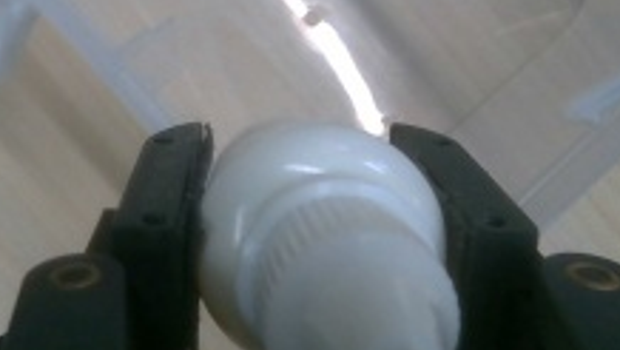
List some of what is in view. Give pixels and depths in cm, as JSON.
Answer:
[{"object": "white bottle", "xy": [328, 266], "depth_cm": 6.7}]

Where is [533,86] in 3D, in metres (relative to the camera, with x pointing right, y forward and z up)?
(0.092, 0.267, 0.037)

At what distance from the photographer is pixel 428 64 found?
258mm

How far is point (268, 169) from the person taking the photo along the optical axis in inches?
3.28

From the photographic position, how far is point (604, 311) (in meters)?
0.070

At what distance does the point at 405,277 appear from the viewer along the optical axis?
0.215ft

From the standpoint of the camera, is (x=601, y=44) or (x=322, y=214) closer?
(x=322, y=214)

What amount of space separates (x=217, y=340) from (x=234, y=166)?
17.9cm

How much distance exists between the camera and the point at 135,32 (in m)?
0.235

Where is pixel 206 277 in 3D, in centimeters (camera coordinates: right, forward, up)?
(-1.4, 8.2, -1.3)

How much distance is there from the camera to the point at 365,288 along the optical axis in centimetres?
6.4

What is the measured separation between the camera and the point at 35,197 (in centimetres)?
23.2

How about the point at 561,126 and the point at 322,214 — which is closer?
the point at 322,214

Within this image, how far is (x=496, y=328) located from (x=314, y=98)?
0.178m

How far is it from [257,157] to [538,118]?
0.211m

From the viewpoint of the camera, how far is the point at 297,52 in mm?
248

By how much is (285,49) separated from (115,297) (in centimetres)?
19.2

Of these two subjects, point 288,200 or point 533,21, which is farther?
point 533,21
